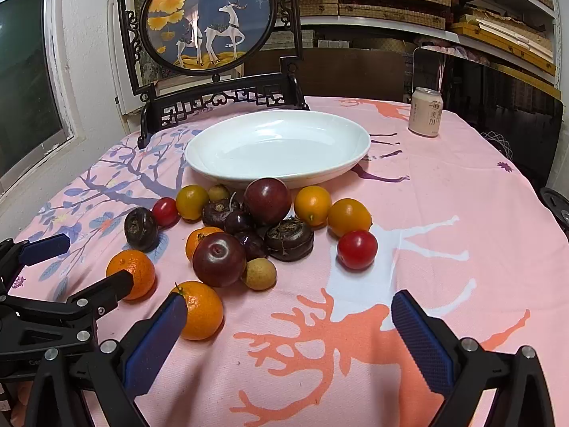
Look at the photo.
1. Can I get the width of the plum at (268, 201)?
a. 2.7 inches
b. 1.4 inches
b
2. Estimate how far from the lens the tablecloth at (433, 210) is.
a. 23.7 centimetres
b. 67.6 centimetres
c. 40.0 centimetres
a
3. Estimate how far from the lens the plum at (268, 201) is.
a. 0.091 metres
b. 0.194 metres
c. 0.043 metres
b
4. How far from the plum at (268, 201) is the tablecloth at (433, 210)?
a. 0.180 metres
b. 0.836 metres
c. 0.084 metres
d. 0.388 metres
a
